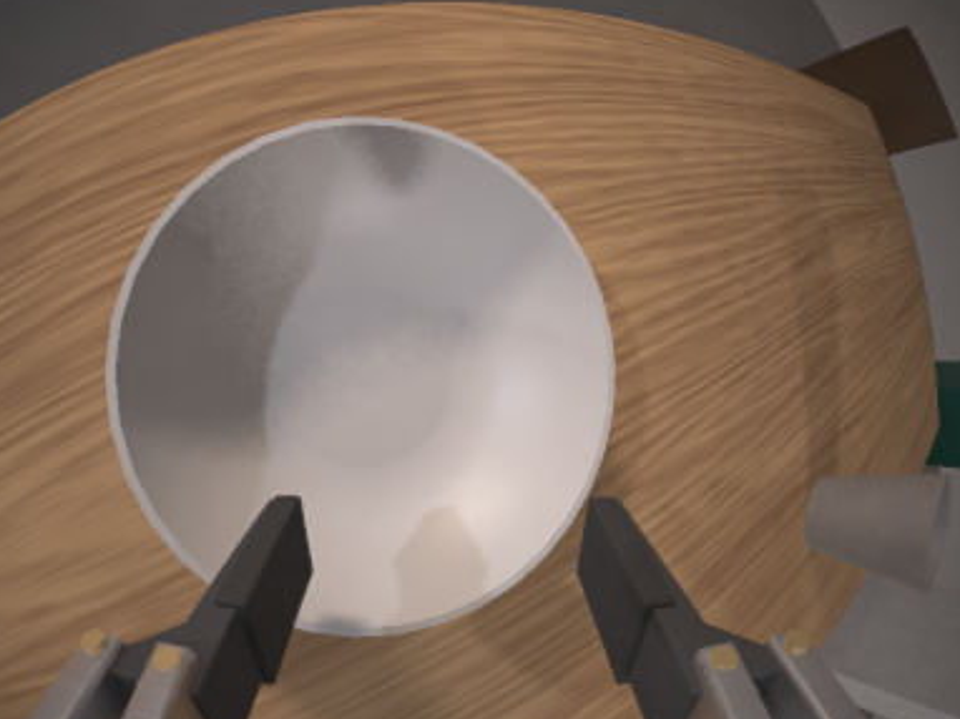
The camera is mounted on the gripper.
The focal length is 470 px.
1. Up or down, and how much, to bring the fingers in line with the cup in the wrist camera picture?
3.2 inches down
2. Up or down, and how much, to bring the fingers in line with the bowl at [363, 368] in the wrist camera picture?
0.9 inches up
3. Up or down, and how much, to bring the fingers in line with the spot at [380, 23] in the wrist camera picture?
7.0 inches up
4. Up or down, and how much, to bring the fingers in line with the spot at [31, 428] in the wrist camera picture?
0.8 inches up
5. How far does the TCP still need to travel forward to reach the level of the cup?
3.4 inches
6. 2 inches forward along the gripper axis — would that still leave it short of the bowl? Reply YES or NO.
YES
7. What's the camera's distance to the spot at [31, 428]?
4.7 inches
